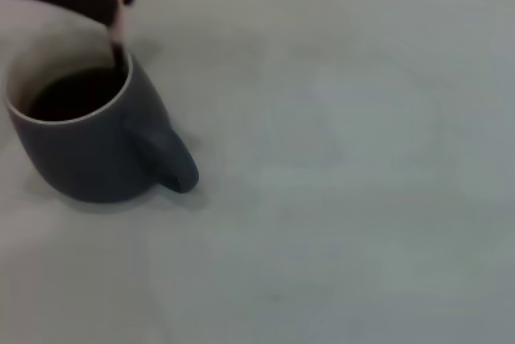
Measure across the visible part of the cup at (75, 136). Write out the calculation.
Physical span: about 9.2 cm
Edges: (31, 160), (156, 93)
Span in the image = sqrt((156 - 31)^2 + (160 - 93)^2) = 142 px
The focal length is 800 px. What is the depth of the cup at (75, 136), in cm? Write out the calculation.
Distance = focal length * physical span / span in the image = 800 * 9.2 / 142 = 51.8 cm
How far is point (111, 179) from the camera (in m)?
0.545
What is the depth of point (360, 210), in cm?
56.5
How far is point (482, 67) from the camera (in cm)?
63.3
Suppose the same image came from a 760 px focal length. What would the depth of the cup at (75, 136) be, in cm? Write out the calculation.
Distance = focal length * physical span / span in the image = 760 * 9.2 / 142 = 49.2 cm
